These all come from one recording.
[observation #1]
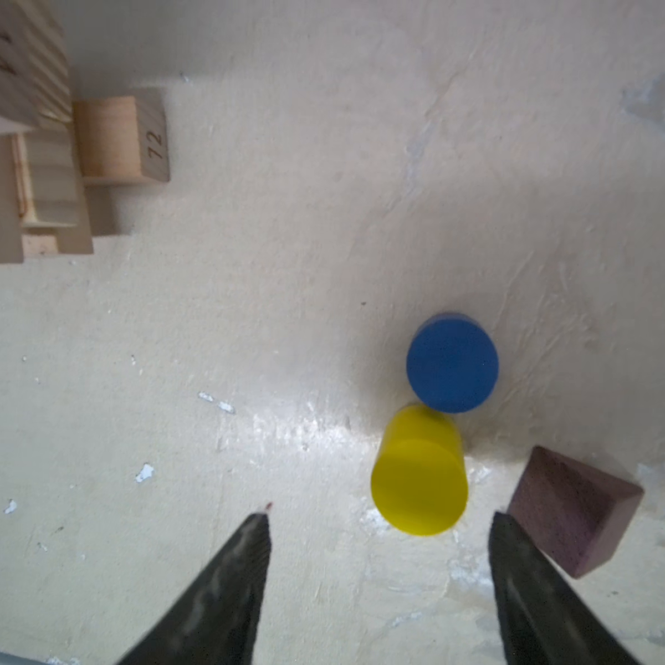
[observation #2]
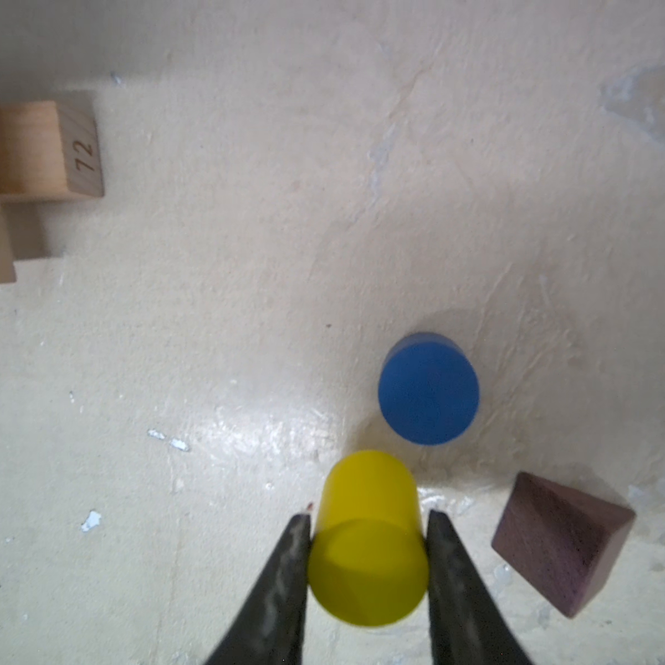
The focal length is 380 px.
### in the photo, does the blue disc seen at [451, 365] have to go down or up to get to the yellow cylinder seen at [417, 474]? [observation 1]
Down.

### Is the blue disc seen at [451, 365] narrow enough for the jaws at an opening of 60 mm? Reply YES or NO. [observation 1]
YES.

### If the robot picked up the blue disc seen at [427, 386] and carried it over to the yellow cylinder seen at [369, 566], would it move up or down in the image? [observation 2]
Down.

